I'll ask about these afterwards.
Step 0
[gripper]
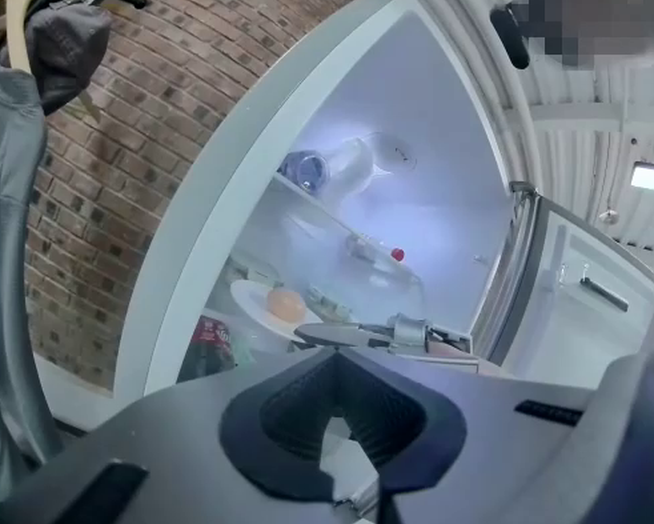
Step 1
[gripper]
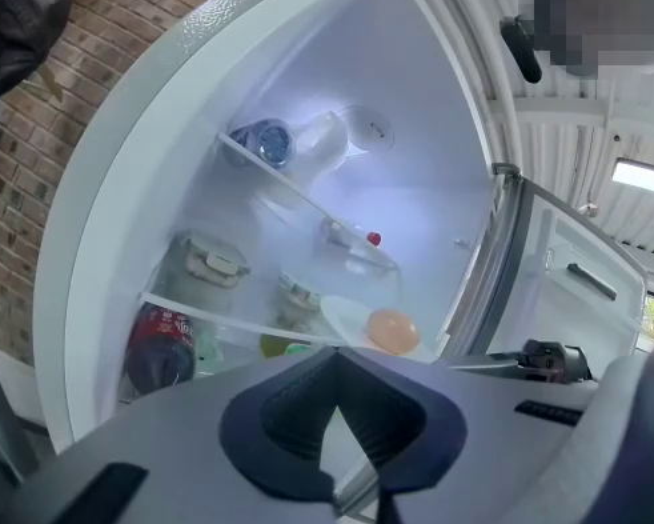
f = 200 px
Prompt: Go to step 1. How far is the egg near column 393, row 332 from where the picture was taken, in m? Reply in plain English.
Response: The camera is separated from the egg near column 393, row 332 by 0.181 m.

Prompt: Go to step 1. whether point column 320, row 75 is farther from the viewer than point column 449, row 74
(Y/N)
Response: Y

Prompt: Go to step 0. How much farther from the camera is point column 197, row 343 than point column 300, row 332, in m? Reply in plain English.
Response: With point column 300, row 332 set to zero depth, point column 197, row 343 sits at 0.057 m.

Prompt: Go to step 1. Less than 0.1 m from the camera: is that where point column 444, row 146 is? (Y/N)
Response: N

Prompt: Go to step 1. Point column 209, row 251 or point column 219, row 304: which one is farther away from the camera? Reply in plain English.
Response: Out of point column 209, row 251 and point column 219, row 304, the one further from the camera is point column 219, row 304.

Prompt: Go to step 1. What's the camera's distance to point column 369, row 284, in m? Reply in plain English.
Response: Point column 369, row 284 lies at roughly 0.470 m from the camera.

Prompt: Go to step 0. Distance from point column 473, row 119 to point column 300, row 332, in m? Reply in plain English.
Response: Going straight from point column 300, row 332 to point column 473, row 119 covers 0.380 m.

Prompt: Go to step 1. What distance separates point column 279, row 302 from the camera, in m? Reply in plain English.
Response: Point column 279, row 302 appears at a camera distance of 0.507 m.

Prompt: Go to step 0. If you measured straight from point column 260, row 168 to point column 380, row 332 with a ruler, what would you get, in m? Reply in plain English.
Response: The Euclidean distance from point column 260, row 168 to point column 380, row 332 measures 0.178 m.

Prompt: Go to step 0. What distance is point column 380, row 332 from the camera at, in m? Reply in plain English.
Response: The camera sees point column 380, row 332 at a depth of 0.194 m.

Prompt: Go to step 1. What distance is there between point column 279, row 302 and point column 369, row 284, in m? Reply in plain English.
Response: The segment joining point column 279, row 302 and point column 369, row 284 has a length of 0.232 m.

